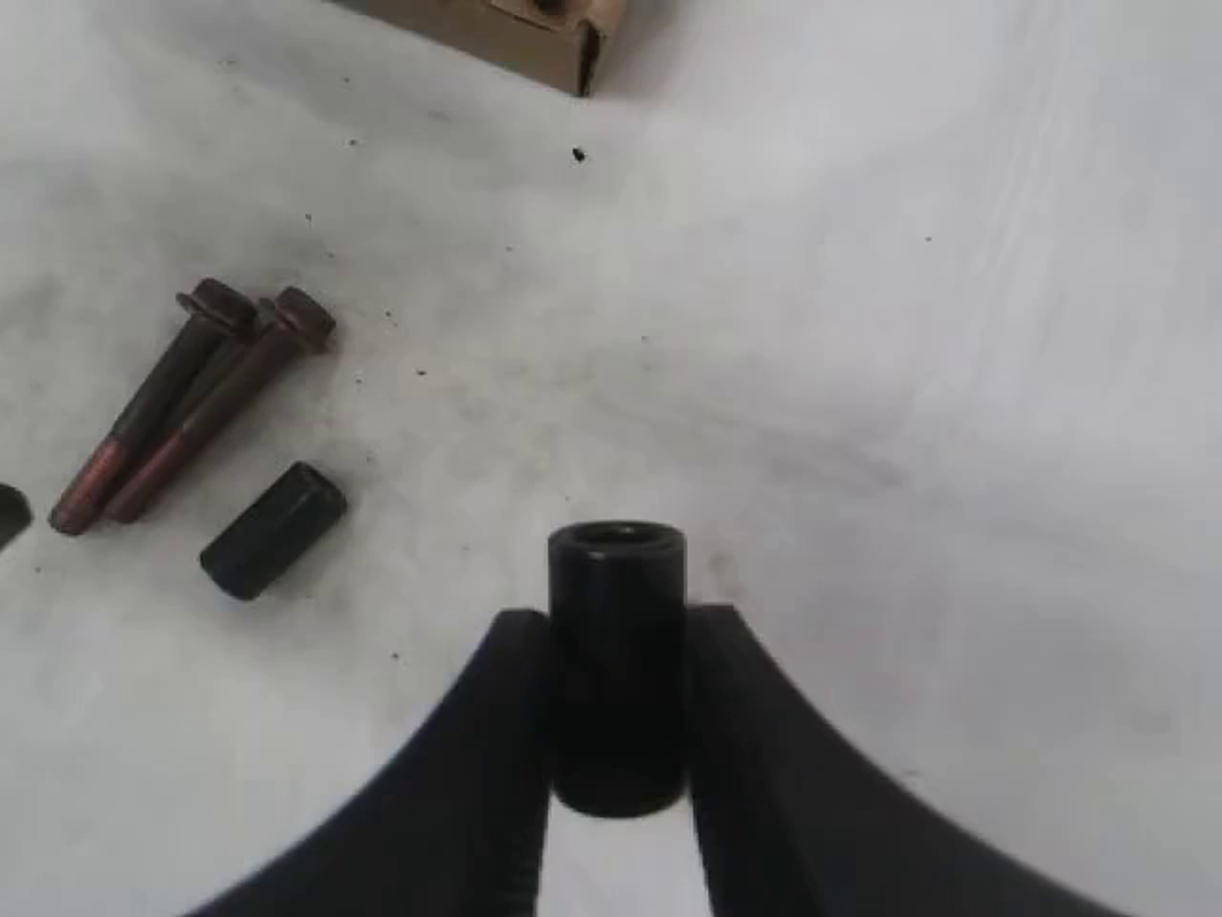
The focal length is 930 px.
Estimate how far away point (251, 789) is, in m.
0.24
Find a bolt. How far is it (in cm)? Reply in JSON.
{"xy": [222, 314], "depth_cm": 23.4}
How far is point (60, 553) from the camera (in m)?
0.24
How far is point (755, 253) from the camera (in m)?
0.26
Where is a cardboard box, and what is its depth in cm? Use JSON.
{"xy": [558, 48], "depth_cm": 23.1}
